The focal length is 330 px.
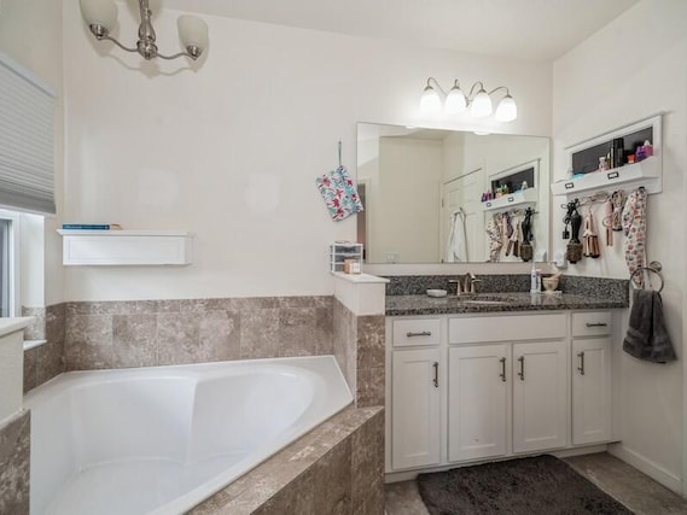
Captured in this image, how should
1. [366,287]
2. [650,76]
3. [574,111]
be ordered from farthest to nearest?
1. [574,111]
2. [650,76]
3. [366,287]

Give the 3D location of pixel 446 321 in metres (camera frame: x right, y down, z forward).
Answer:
(0.53, 0.33, 1.69)

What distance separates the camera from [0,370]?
60 centimetres

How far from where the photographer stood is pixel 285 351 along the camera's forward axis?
1.98 m

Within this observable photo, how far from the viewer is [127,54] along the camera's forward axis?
1.83 m

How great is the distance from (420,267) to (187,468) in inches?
65.3

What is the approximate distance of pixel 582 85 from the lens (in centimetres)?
210

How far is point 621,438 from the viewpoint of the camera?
6.00ft

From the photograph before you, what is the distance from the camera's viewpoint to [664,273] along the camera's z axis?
1.63 meters

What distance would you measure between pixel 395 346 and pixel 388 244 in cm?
72

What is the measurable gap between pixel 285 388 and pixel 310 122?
1.53m

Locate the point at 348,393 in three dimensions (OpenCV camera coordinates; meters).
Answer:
(0.02, 0.61, 1.48)

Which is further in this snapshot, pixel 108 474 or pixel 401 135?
pixel 401 135

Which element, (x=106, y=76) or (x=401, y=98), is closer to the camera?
(x=106, y=76)

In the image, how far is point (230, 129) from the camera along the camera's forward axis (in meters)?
1.93

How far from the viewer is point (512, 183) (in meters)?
2.29

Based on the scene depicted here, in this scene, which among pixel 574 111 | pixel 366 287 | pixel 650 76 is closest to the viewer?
pixel 366 287

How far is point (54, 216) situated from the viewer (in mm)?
1698

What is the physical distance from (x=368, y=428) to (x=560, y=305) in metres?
1.23

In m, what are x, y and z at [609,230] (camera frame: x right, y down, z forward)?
(1.54, -0.15, 1.89)

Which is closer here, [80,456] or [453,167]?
[80,456]

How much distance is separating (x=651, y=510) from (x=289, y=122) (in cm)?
264

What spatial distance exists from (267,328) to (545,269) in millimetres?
1938
